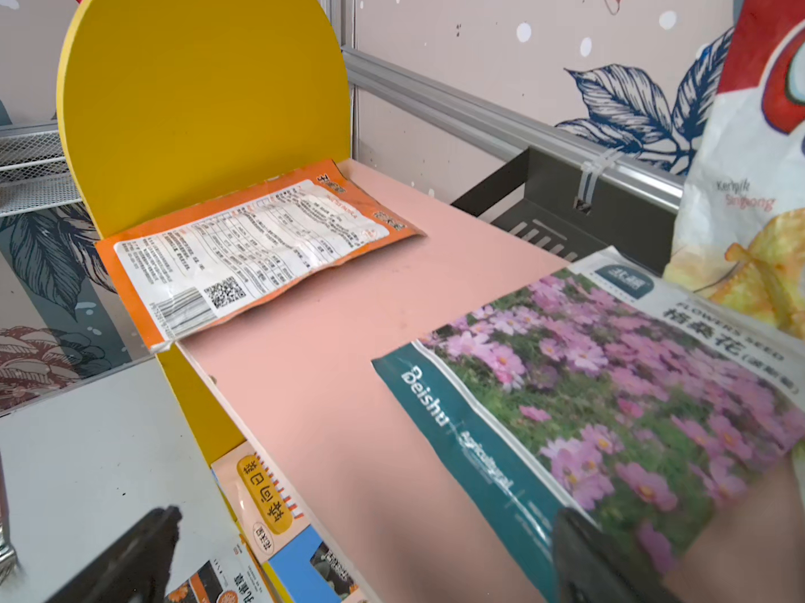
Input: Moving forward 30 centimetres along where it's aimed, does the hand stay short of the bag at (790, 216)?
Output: no
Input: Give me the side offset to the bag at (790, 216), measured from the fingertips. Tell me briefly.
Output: Probably 20.5 centimetres to the right.
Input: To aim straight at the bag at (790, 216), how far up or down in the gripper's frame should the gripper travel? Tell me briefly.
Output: 4.3 centimetres up.
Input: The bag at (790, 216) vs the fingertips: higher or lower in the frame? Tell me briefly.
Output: In the frame, the bag at (790, 216) appears higher than the fingertips.
